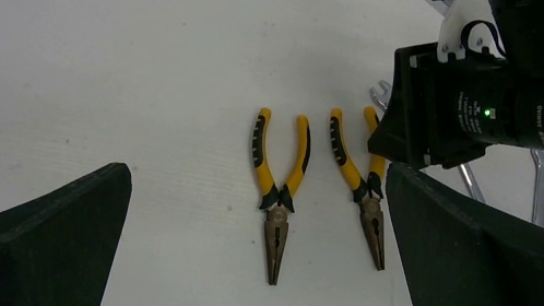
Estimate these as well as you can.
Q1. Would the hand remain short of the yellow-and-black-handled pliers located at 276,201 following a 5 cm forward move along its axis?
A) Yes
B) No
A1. A

